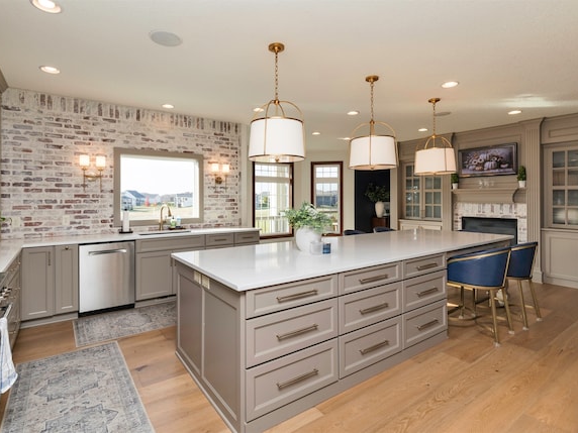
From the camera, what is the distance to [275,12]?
2326mm

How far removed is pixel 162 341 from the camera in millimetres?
3155

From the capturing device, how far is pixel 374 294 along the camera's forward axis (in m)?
2.52

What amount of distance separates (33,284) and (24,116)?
1.99 m

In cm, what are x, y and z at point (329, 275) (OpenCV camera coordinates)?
(27, 39, 223)

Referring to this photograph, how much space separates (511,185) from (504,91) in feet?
7.72

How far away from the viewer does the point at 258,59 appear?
10.1ft

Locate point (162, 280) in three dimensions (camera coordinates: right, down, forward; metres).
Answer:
(-1.62, 0.81, 4.25)

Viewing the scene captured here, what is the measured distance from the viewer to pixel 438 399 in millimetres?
2290

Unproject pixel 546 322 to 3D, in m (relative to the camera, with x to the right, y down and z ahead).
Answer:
(2.78, 1.15, 3.72)

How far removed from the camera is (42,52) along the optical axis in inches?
115

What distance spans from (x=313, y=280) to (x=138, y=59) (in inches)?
101

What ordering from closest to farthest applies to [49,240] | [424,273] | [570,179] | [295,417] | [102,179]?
[295,417] < [424,273] < [49,240] < [102,179] < [570,179]

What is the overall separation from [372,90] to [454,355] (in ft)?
9.35

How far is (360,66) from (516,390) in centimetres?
296

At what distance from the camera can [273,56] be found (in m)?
3.03

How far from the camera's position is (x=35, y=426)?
6.35 ft

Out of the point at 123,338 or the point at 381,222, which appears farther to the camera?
the point at 381,222

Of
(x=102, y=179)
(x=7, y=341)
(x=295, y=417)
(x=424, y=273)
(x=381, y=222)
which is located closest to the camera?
(x=7, y=341)

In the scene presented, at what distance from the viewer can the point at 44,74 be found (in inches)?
134

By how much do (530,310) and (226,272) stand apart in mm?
3953

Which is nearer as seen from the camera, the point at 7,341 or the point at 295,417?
the point at 7,341

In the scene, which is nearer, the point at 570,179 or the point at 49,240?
the point at 49,240
